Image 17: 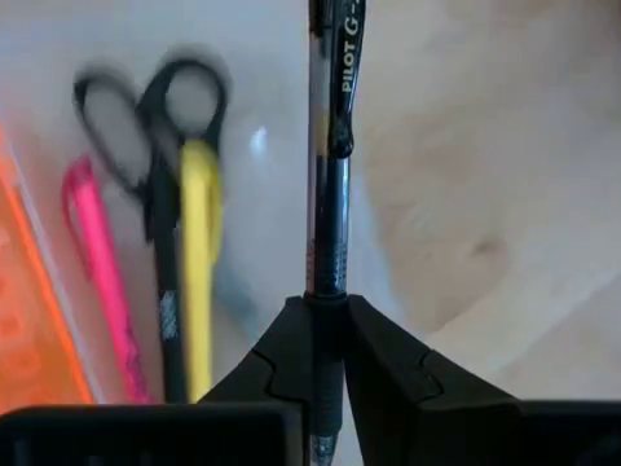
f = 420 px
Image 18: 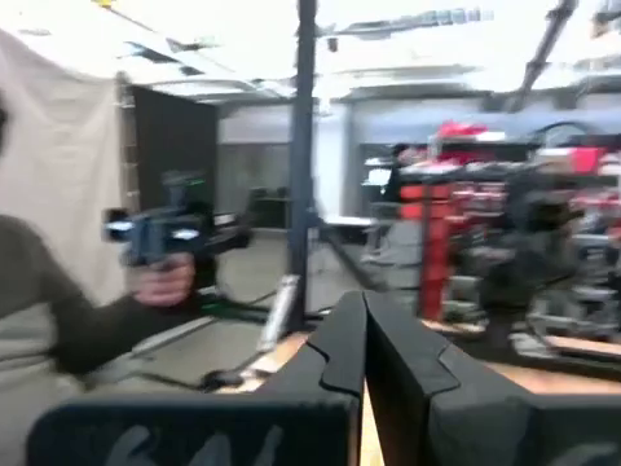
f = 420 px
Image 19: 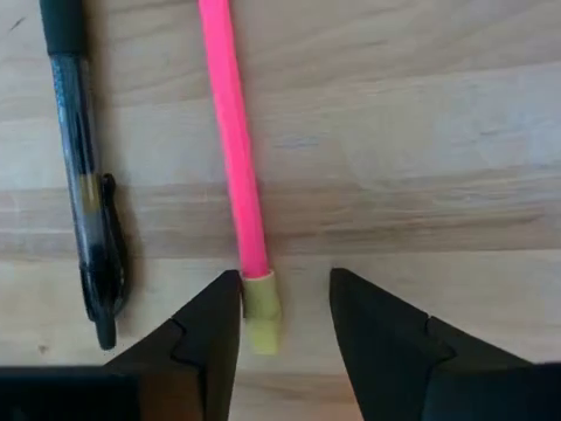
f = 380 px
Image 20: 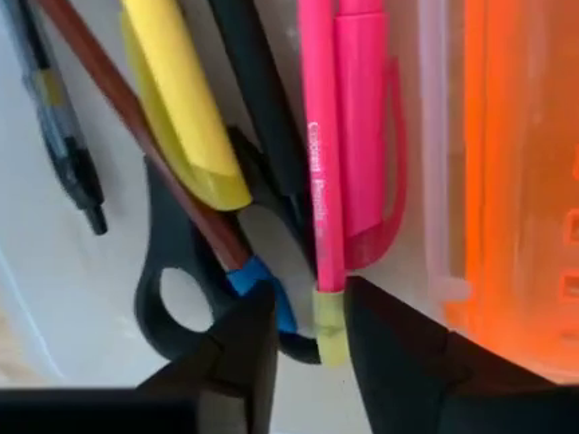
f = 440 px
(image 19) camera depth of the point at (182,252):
3.8 inches
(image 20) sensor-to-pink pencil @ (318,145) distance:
3.3 inches
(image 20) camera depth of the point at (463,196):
3.8 inches
